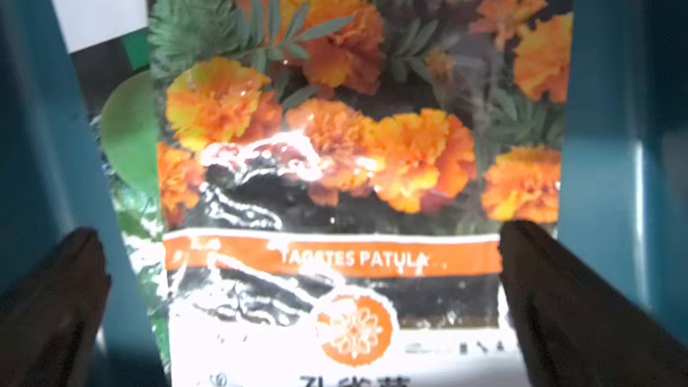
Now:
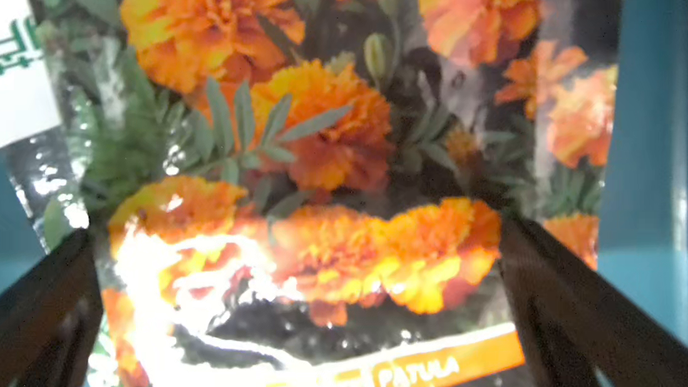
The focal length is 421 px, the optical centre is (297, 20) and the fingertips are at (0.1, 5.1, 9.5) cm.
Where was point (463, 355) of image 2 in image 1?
[432, 253]
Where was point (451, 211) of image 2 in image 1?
[429, 122]
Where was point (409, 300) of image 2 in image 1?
[391, 198]
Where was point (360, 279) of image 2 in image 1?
[352, 171]
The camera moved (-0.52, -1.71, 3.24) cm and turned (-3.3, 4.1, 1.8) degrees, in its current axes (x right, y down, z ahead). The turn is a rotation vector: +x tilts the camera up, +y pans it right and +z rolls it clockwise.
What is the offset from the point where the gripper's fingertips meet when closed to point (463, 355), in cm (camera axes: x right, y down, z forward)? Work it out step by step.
In image 1: (432, 253)
Lens distortion: small
With the camera's turn undone = (432, 253) rotated by (3.3, -4.1, -1.8) degrees = (403, 214)
Shift in y = 214 - 355 = -141 px
Pixels from centre = 214 - 20 = 194 px
Depth = (focal length * move down - pixels from centre * move ahead) / shift = (421 * (-1.71) - 194 * 3.24) / (-141) = (-719.91 - 628.56) / (-141) = -1348.47 / (-141) = 9.6 cm
Right of the camera: about 3.8 cm
Down from the camera: about 7.1 cm
Offset = (right, down, depth) - fingertips = (3.8, 7.1, 9.6) - (0.1, 5.1, 9.5) = (3.7, 2.0, 0.1) cm
Between the fingers? no
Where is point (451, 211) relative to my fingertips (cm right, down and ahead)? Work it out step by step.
In image 1: (429, 122)
Lens distortion: small
With the camera's turn undone = (429, 122) rotated by (3.3, -4.1, -1.8) degrees = (398, 91)
Shift in y = 91 - 211 = -120 px
Pixels from centre = 91 - 20 = 71 px
Depth = (focal length * move down - pixels from centre * move ahead) / shift = (421 * (-1.71) - 71 * 3.24) / (-120) = (-719.91 - 230.04) / (-120) = -949.95 / (-120) = 7.9 cm
Right of the camera: about 2.9 cm
Down from the camera: about 3.4 cm
Offset = (right, down, depth) - fingertips = (2.9, 3.4, 7.9) - (0.1, 5.1, 9.5) = (2.8, -1.7, -1.6) cm
Between the fingers? no
